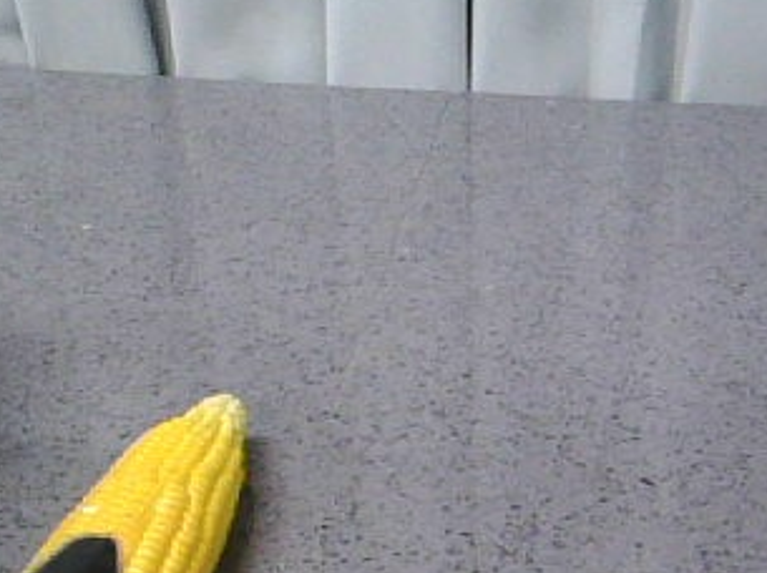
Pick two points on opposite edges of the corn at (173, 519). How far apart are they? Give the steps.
Actual span ≈ 4.5 cm
Opposite edges: (107, 473), (224, 555)
Span in the image = sqrt((224 - 107)^2 + (555 - 473)^2) = 143 px
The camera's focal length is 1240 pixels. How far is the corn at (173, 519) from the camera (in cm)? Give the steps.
Distance from the camera = focal length * actual span / span in the image = 1240 * 4.5 / 143 = 39.0 cm
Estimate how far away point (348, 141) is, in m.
0.713
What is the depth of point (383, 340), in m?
0.536
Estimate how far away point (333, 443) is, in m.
0.474
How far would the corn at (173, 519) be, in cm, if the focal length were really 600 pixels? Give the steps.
Distance from the camera = focal length * actual span / span in the image = 600 * 4.5 / 143 = 18.9 cm
